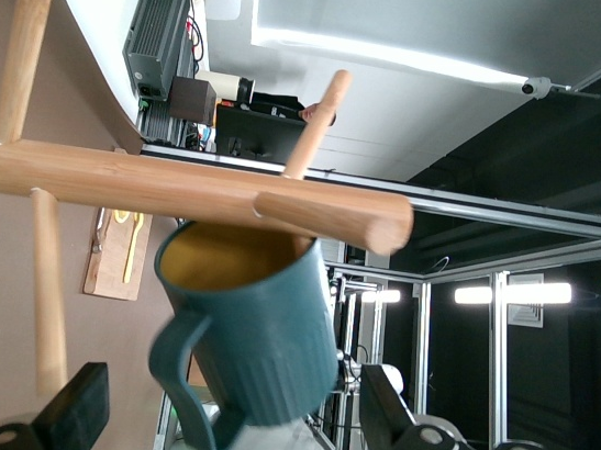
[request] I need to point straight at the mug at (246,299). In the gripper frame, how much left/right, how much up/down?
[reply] right: 0.3 cm, up: 2.4 cm
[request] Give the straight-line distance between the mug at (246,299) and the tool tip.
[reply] 2.9 cm
